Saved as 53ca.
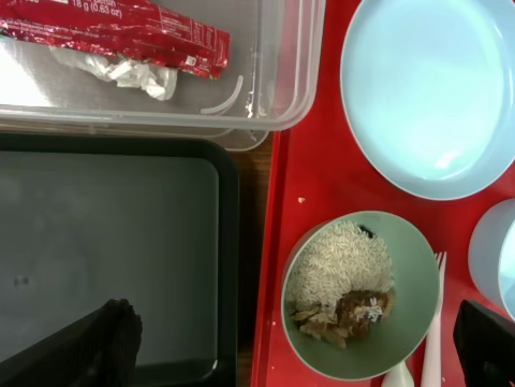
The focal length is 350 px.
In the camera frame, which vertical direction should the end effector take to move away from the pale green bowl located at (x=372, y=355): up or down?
Up

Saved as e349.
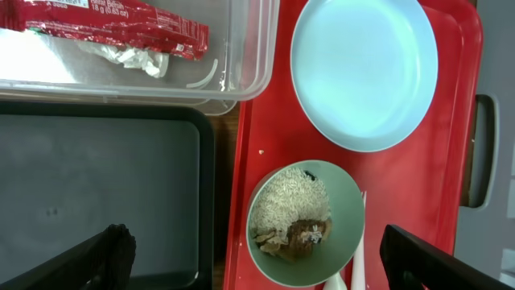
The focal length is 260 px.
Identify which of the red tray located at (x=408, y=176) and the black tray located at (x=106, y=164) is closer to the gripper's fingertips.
The black tray

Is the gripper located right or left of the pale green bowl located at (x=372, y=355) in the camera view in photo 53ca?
Left

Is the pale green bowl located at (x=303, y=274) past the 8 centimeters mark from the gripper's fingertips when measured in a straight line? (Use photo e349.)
Yep

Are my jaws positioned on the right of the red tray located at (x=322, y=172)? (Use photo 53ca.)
Nope

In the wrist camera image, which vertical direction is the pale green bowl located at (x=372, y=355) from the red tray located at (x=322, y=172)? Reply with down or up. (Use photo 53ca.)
Down

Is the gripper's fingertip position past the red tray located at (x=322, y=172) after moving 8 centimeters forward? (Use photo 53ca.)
Nope

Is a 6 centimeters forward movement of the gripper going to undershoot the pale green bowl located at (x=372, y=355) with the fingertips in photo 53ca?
Yep

